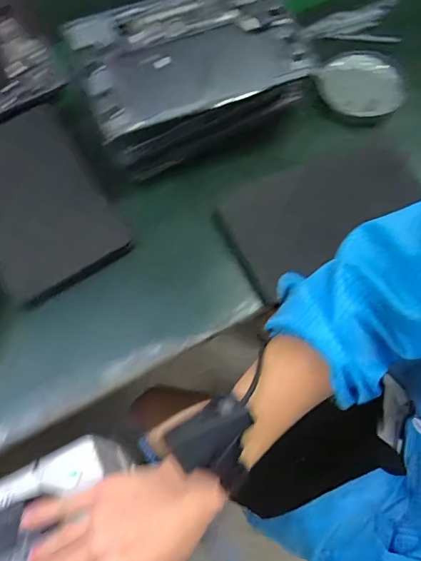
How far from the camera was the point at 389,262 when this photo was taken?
0.37 m

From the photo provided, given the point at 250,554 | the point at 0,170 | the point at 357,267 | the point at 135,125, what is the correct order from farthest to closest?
the point at 250,554 → the point at 0,170 → the point at 135,125 → the point at 357,267

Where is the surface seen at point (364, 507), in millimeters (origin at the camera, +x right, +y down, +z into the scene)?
(187, 275, 545)

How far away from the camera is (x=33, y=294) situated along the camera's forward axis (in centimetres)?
54.4

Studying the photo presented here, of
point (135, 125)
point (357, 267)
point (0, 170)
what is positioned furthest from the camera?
point (0, 170)

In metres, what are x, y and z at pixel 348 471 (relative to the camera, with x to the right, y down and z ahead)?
(0.171, 0.237, 0.558)

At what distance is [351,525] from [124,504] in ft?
1.10

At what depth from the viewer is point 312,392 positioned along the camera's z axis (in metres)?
0.39

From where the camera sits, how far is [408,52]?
65.2cm

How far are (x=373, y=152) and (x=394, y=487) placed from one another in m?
0.42

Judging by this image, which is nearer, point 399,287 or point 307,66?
point 399,287

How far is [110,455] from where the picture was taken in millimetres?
614

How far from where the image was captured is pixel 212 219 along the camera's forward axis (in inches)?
21.95

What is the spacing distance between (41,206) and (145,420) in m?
0.36

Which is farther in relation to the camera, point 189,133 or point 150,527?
point 189,133

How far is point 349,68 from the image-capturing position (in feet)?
2.08

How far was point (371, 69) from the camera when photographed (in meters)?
0.64

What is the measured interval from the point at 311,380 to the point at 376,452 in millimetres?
232

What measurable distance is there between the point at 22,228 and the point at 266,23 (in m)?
0.39

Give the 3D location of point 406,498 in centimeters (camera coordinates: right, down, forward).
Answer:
(22.9, 25.5, 52.6)

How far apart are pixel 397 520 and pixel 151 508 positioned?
1.099 ft

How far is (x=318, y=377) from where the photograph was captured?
0.40 m

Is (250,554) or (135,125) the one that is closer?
(135,125)
